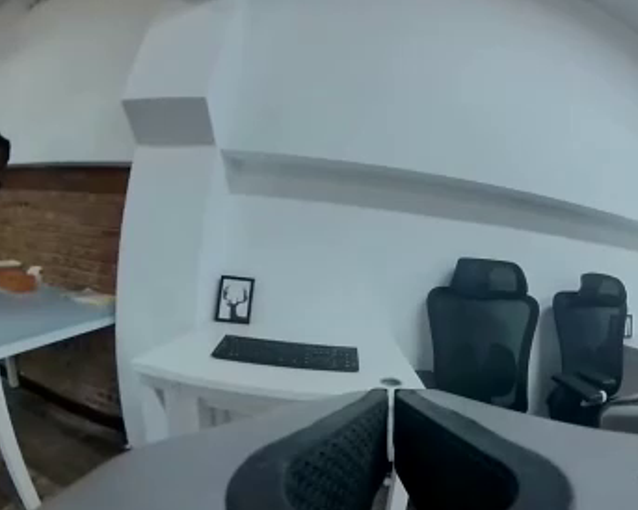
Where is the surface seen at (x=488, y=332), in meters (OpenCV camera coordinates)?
(0.716, 0.345, 1.039)

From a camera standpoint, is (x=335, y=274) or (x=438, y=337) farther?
(x=335, y=274)

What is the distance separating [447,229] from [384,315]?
0.503 meters

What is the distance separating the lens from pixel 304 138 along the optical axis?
1.114 m

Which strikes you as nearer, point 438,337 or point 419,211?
point 438,337

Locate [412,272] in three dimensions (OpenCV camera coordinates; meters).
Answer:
(0.420, 0.083, 1.226)

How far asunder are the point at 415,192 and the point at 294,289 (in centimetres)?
71.1

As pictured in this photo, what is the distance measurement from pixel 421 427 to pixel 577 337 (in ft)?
5.074

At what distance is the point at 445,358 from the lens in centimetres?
106.6

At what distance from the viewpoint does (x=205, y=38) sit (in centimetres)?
98.3

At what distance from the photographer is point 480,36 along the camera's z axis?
1047 mm

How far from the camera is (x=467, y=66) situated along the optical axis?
1051 millimetres

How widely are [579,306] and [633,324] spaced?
2.453 feet

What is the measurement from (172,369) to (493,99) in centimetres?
160.8

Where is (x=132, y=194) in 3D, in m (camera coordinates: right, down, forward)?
(-0.815, -0.253, 1.160)

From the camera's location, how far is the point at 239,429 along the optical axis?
75mm

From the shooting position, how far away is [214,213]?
1.187 metres

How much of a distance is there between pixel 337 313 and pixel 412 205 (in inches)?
23.73

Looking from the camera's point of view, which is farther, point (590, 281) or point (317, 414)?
point (590, 281)

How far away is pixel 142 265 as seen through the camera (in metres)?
1.139

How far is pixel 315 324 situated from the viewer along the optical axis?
1.254m
